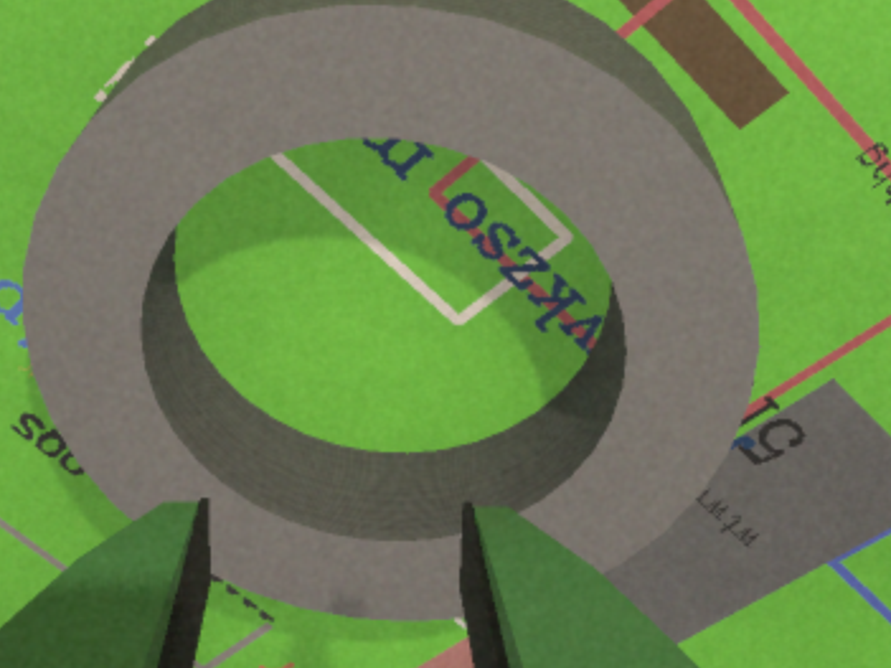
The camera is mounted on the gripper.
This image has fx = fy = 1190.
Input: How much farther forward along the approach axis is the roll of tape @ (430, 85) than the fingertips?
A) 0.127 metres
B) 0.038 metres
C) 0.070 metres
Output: B
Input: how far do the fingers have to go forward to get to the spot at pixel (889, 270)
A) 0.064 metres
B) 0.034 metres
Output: A
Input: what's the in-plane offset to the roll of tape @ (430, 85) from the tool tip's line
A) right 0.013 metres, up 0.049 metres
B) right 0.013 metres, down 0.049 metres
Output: A
